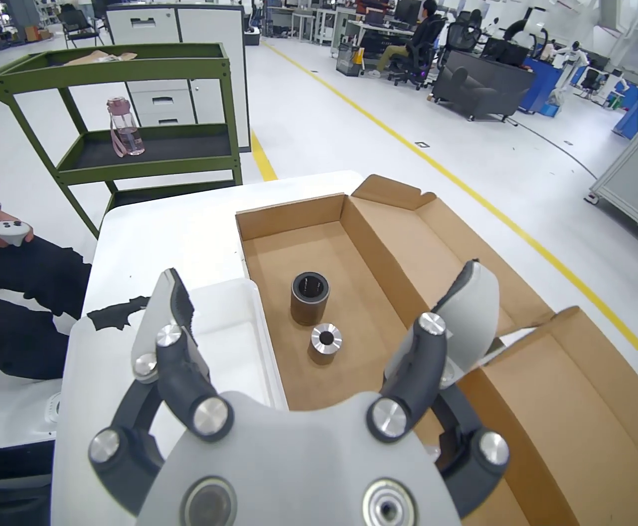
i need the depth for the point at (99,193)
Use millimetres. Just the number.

1380

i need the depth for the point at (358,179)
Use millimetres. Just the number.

596

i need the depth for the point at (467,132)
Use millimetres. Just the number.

2430

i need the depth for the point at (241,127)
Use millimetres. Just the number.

1714

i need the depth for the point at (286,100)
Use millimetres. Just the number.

2564

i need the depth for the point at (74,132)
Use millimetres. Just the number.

1817

